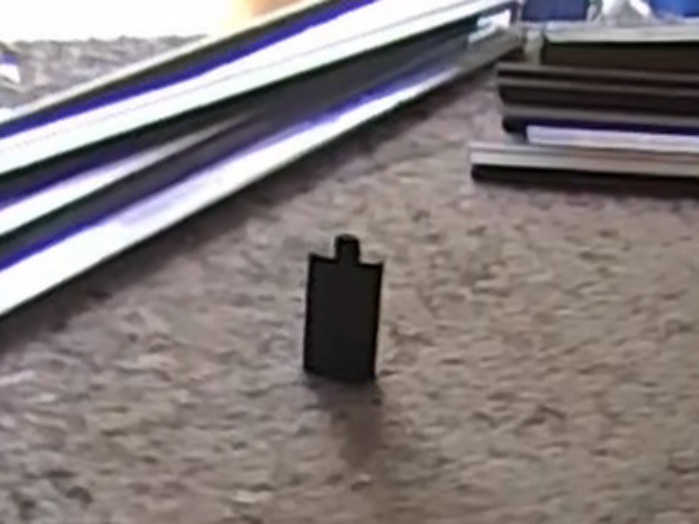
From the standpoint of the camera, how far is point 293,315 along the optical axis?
981mm

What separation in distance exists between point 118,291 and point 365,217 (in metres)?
0.20

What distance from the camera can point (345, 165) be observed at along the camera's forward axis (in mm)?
1172

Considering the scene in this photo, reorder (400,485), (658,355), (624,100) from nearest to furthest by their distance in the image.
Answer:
1. (400,485)
2. (658,355)
3. (624,100)

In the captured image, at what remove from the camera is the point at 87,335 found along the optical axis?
0.95 m

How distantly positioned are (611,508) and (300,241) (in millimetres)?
354

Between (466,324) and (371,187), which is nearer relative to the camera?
(466,324)

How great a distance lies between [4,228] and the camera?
1039mm

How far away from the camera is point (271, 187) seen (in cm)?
112.3

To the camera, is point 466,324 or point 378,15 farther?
point 378,15

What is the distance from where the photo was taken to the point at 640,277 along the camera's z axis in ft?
3.43

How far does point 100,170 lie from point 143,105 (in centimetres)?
9.2

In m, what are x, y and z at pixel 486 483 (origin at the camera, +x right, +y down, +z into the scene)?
(0.078, 0.127, 0.832)

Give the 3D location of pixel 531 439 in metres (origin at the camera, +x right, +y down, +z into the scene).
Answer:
(0.109, 0.107, 0.870)

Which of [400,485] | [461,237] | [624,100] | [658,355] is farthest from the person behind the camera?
[624,100]

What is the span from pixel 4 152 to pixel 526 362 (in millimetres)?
430

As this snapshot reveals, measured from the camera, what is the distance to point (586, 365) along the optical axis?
0.94 meters

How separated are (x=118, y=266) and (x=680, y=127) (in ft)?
1.65

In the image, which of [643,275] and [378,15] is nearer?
[643,275]

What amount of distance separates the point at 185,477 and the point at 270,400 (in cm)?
8.9

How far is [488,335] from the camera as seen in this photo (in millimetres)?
967

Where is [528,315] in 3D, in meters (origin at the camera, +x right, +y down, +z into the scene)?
(0.123, 0.037, 0.998)

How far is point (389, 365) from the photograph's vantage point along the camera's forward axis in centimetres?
93.4
